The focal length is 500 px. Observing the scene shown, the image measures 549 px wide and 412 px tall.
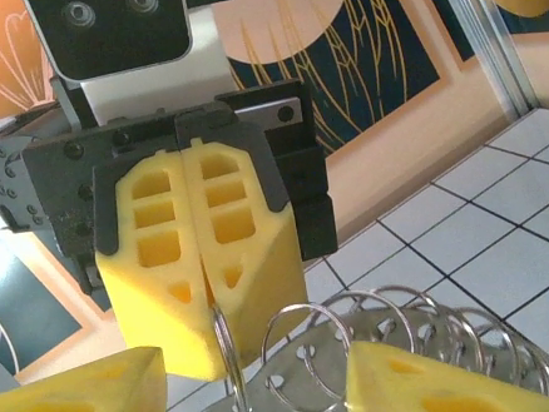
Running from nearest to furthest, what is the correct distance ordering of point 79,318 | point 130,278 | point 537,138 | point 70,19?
point 130,278
point 70,19
point 537,138
point 79,318

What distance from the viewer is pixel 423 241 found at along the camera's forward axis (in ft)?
2.179

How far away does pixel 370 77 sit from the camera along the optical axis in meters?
0.773

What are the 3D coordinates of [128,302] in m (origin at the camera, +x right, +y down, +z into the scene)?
(-0.035, 0.023, 0.117)

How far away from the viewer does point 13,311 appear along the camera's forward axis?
762mm

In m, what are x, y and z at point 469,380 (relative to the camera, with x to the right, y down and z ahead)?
(0.029, 0.026, 0.076)

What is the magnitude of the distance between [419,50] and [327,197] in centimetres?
66.6

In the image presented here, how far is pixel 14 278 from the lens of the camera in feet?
2.454

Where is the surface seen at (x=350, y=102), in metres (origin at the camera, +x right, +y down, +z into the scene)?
(0.118, -0.163, 0.778)

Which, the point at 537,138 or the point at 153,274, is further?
the point at 537,138

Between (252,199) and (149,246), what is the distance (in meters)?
0.029

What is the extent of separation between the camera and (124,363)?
8.1cm

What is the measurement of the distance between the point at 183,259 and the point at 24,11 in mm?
676

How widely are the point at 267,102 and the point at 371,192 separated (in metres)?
0.665

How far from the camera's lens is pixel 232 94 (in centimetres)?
17.7

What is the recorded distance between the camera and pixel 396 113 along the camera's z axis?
0.798 m

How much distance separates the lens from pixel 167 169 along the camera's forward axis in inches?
5.53

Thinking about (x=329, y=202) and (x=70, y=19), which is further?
(x=329, y=202)

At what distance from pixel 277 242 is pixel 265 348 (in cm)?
2.5

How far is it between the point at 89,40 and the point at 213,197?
0.062 metres

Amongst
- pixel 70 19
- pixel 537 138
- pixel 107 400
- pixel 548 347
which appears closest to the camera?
pixel 107 400

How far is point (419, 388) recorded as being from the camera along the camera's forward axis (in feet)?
0.242

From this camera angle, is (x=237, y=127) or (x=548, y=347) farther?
(x=548, y=347)
